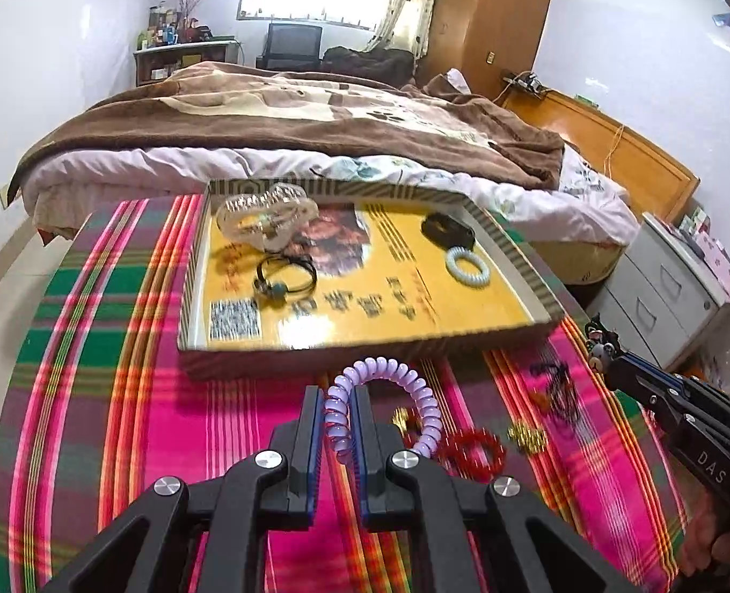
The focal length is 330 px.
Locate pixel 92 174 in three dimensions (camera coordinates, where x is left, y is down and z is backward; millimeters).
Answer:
(536, -255, -456)

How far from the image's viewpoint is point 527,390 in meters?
0.25

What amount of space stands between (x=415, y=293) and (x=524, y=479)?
18.3cm

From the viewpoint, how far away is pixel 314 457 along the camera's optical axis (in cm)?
8.1

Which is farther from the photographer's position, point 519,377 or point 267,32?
point 267,32

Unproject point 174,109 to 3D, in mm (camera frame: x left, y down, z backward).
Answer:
(483, -497, -652)

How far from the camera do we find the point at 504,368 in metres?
0.26

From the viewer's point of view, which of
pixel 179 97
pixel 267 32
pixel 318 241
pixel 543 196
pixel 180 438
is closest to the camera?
pixel 180 438

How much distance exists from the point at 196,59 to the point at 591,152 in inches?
103.79

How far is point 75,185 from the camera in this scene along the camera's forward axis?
0.46 m

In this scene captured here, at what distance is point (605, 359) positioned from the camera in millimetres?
161

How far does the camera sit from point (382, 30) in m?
1.99

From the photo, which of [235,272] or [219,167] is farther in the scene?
[219,167]

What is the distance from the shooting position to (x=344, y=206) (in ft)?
1.27

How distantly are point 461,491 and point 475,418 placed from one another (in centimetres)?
16.2

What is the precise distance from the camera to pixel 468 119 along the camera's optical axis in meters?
1.47

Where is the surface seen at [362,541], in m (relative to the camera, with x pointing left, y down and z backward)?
(-0.001, 0.133, -0.144)

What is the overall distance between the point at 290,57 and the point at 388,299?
2661mm

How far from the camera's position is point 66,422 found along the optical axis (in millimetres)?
137

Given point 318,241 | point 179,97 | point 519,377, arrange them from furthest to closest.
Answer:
point 179,97 → point 318,241 → point 519,377

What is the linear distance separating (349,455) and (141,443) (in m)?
0.14

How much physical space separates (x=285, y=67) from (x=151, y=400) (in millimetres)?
2710

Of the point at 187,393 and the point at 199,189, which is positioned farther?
the point at 199,189
